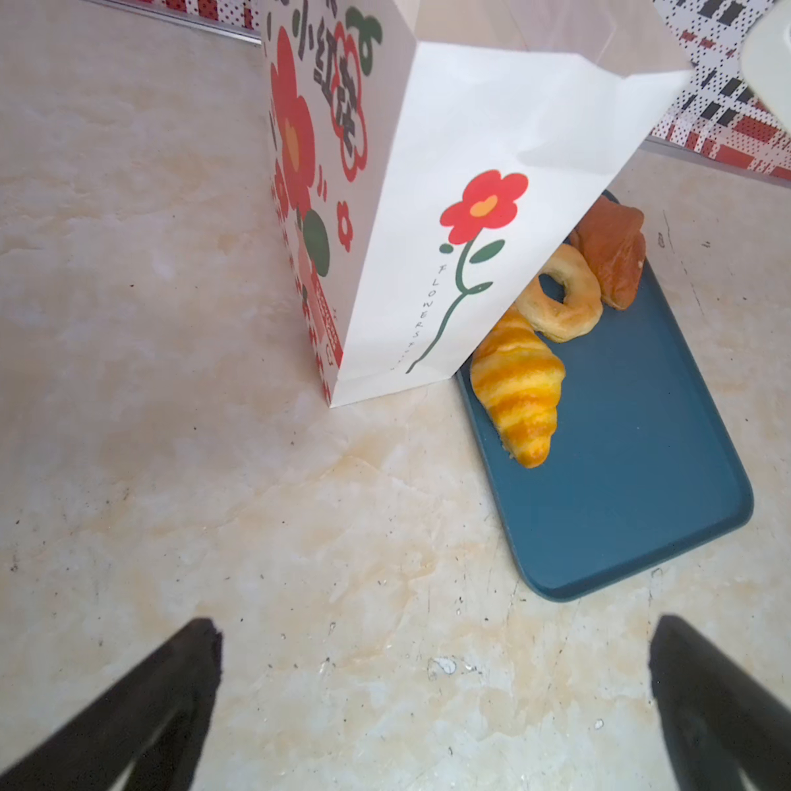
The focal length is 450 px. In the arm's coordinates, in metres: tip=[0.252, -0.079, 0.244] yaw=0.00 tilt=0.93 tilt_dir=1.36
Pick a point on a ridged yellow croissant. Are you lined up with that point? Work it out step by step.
Ridged yellow croissant: pixel (515, 369)
Spot straight below the gripper: (333, 625)
Gap right in the picture ~ 0.123 m
Gap up in the picture ~ 0.172 m
Picture right, in the arm's axes = (cos(yaw), sin(yaw)) = (cos(0.00), sin(0.00)) = (1.000, 0.000)
Picture up, in the arm's axes = (-sin(yaw), cos(yaw)) = (0.000, 1.000)
Move = gap right * picture right + gap up * picture up = 0.123 * (1.000, 0.000) + 0.172 * (0.000, 1.000) = (0.123, 0.172) m
New position = tip + move = (0.252, -0.079) + (0.123, 0.172) = (0.375, 0.093) m
Length of the move = sqrt(0.123**2 + 0.172**2) = 0.211 m
Lined up (within 0.02 m)? 0.211 >= 0.02, so no
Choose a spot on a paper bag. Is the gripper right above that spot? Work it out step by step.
Paper bag: pixel (458, 119)
Spot straight below the gripper: (333, 625)
Gap right in the picture ~ 0.005 m
Gap up in the picture ~ 0.141 m
Picture right, in the arm's axes = (cos(yaw), sin(yaw)) = (cos(0.00), sin(0.00)) = (1.000, 0.000)
Picture up, in the arm's axes = (-sin(yaw), cos(yaw)) = (0.000, 1.000)
Move = gap right * picture right + gap up * picture up = 0.005 * (1.000, 0.000) + 0.141 * (0.000, 1.000) = (0.005, 0.141) m
New position = tip + move = (0.252, -0.079) + (0.005, 0.141) = (0.257, 0.062) m
Length of the move = sqrt(0.005**2 + 0.141**2) = 0.141 m
Lined up (within 0.02 m)? 0.141 >= 0.02, so no
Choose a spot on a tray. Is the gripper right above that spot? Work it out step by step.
Tray: pixel (639, 490)
Spot straight below the gripper: (333, 625)
Gap right in the picture ~ 0.264 m
Gap up in the picture ~ 0.101 m
Picture right, in the arm's axes = (cos(yaw), sin(yaw)) = (cos(0.00), sin(0.00)) = (1.000, 0.000)
Picture up, in the arm's axes = (-sin(yaw), cos(yaw)) = (0.000, 1.000)
Move = gap right * picture right + gap up * picture up = 0.264 * (1.000, 0.000) + 0.101 * (0.000, 1.000) = (0.264, 0.101) m
New position = tip + move = (0.252, -0.079) + (0.264, 0.101) = (0.516, 0.022) m
Length of the move = sqrt(0.264**2 + 0.101**2) = 0.283 m
Lined up (within 0.02 m)? 0.283 >= 0.02, so no
